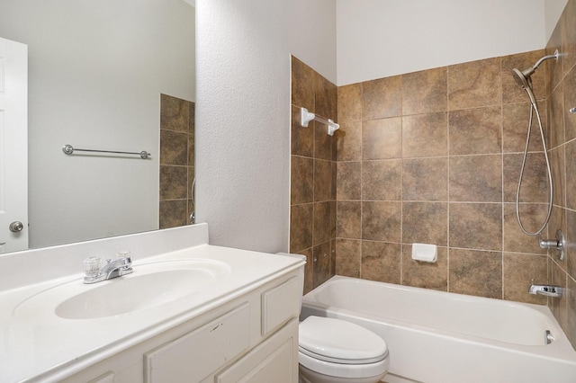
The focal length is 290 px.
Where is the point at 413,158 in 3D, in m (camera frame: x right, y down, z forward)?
(0.95, -0.25, 2.22)

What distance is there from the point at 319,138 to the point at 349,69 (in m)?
0.75

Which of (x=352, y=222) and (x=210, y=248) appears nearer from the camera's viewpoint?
(x=210, y=248)

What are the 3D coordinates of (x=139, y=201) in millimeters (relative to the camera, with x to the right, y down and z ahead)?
(-548, 38, 1076)

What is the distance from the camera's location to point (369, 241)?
7.85 feet

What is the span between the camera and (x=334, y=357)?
1292mm

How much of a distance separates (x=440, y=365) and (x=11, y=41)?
211cm

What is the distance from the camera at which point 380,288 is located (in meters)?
2.24

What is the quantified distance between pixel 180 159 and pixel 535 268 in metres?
2.20

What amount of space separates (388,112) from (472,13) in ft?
2.76

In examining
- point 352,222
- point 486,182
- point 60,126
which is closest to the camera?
point 60,126

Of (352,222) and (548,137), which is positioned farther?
(352,222)

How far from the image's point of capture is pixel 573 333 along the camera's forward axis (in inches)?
53.4

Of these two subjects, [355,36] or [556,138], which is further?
[355,36]

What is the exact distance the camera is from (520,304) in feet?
6.05

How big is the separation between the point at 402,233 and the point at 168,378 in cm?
203

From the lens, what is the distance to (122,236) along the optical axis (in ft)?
3.26

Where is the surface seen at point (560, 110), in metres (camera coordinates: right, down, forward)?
(1.41, -0.42, 1.52)

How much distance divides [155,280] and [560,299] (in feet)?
6.58

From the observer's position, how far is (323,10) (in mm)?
2330

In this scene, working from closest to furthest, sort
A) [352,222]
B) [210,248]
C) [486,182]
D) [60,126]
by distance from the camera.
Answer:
[60,126]
[210,248]
[486,182]
[352,222]

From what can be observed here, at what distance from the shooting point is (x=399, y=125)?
2.28 m

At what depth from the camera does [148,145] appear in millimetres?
1127
